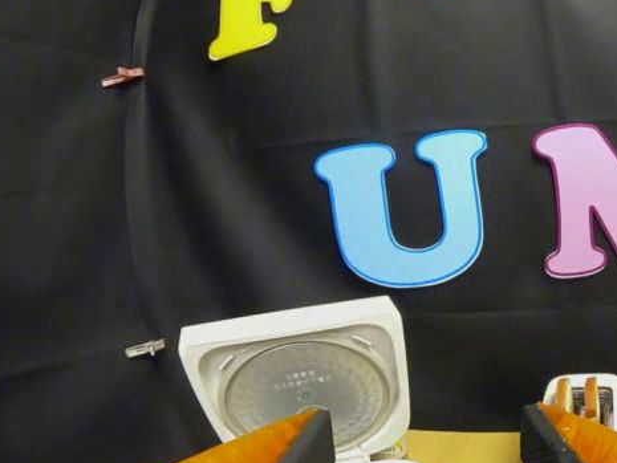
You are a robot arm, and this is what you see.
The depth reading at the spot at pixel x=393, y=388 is 464 millimetres.
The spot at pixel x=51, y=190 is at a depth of 825 millimetres.
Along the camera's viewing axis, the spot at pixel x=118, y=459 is 819 millimetres out.
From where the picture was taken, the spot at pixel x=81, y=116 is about 891 millimetres away.
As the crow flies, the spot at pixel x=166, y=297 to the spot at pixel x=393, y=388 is 713 millimetres.
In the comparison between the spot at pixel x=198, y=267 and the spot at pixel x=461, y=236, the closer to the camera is the spot at pixel x=461, y=236.
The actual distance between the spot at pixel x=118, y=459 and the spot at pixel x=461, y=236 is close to 982 millimetres.
